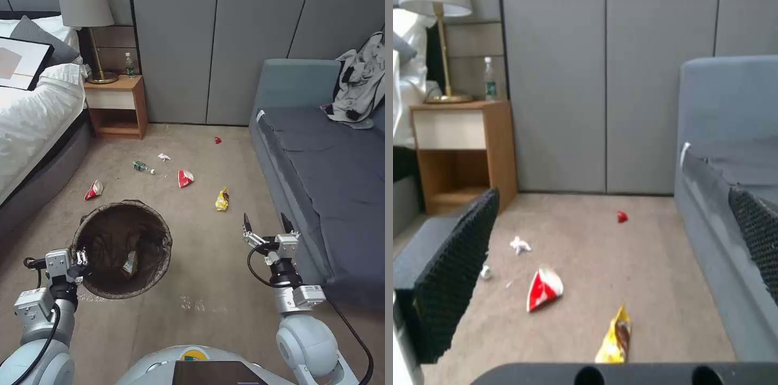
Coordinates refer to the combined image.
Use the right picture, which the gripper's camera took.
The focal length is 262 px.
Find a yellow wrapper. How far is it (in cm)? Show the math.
Location: (616, 337)
Endpoints: (606, 333), (629, 342)
Apparent size = √((629 − 606)² + (342 − 333)²) = 25 px
Actual size ≈ 5.9 cm
Distance from the camera = focal length × actual size ÷ apparent size = 262 × 5.9 ÷ 25 = 61.8 cm
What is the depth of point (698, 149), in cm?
100.9
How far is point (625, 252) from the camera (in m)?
1.004
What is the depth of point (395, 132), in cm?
107.6
